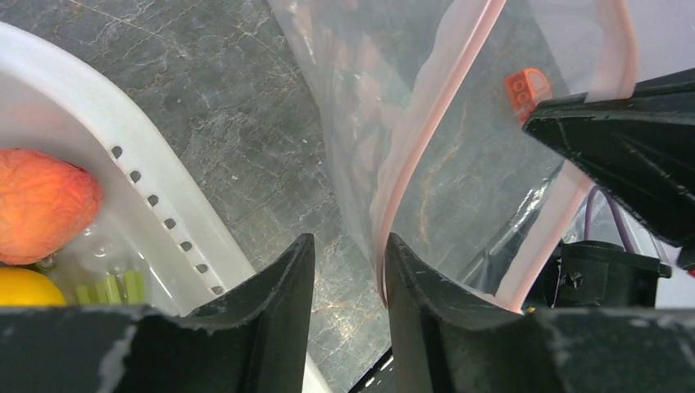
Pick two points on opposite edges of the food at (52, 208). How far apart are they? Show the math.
Physical size ≈ 5.6 cm
Opposite edges: (52, 157), (52, 252)
Size in pixels = 252 - 157 = 95 px
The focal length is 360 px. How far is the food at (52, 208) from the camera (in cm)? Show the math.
Depth = focal length * physical size / size in pixels = 360 * 5.6 / 95 = 21.2 cm
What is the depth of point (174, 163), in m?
0.147
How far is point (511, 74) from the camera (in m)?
0.460
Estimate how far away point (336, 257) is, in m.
0.337
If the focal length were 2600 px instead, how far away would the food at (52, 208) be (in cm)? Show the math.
Depth = focal length * physical size / size in pixels = 2600 * 5.6 / 95 = 153.3 cm
